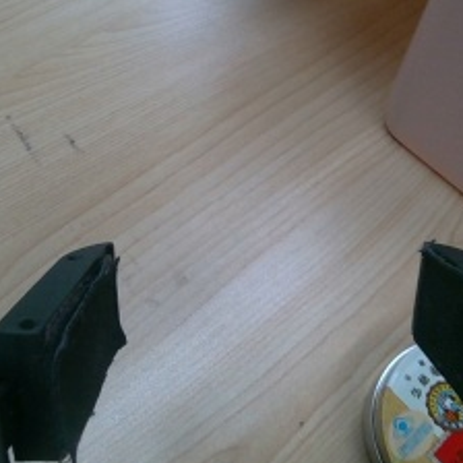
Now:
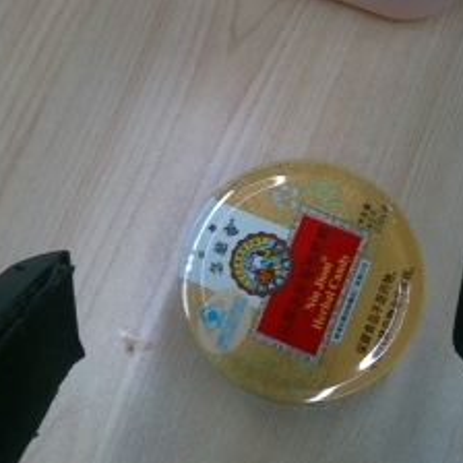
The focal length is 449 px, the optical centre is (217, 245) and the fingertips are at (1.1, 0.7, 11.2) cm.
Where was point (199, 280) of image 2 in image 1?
[400, 395]
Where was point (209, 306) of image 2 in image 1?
[402, 418]
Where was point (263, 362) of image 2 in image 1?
out of view
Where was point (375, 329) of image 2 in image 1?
out of view
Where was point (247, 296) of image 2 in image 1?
[433, 424]
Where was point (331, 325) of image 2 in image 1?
out of view
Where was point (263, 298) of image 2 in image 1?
[445, 432]
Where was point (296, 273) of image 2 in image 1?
out of view
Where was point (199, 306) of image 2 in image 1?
[394, 414]
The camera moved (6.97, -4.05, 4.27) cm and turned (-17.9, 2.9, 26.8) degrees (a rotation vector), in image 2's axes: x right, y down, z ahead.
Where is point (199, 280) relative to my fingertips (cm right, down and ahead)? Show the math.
In image 1: (400, 395)
Lens distortion: small
Without the rotation = (400, 395) rotated by (17.9, -2.9, -26.8) degrees = (385, 165)
Parallax in x = 385 - 199 = 186 px
Pixels from centre = 385 - 217 = 168 px
Depth = (focal length * move right - pixels from centre * move ahead) / parallax = (449 * 6.97 - 168 * 4.27) / 186 = (3129.53 - 717.36) / 186 = 2412.17 / 186 = 13.0 cm
Right of the camera = (x - centre x) * depth / focal length = (199 - 217) * 13.0 / 449 = -0.5 cm
Down from the camera = (y - centre y) * depth / focal length = (280 - 245) * 13.0 / 449 = 1.0 cm
From the fingertips = (right, down, depth) - fingertips = (-0.5, 1.0, 13.0) - (1.1, 0.7, 11.2) = (-1.6, 0.3, 1.8) cm
Between the fingers? no
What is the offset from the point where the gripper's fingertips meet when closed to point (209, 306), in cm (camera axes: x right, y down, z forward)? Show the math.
In image 1: (402, 418)
Lens distortion: small
Without the rotation = (402, 418) rotated by (17.9, -2.9, -26.8) degrees = (393, 184)
Parallax in x = 393 - 209 = 184 px
Pixels from centre = 393 - 217 = 176 px
Depth = (focal length * move right - pixels from centre * move ahead) / parallax = (449 * 6.97 - 176 * 4.27) / 184 = (3129.53 - 751.52) / 184 = 2378.01 / 184 = 12.9 cm
Right of the camera = (x - centre x) * depth / focal length = (209 - 217) * 12.9 / 449 = -0.2 cm
Down from the camera = (y - centre y) * depth / focal length = (306 - 245) * 12.9 / 449 = 1.8 cm
From the fingertips = (right, down, depth) - fingertips = (-0.2, 1.8, 12.9) - (1.1, 0.7, 11.2) = (-1.3, 1.1, 1.7) cm
Between the fingers? maybe
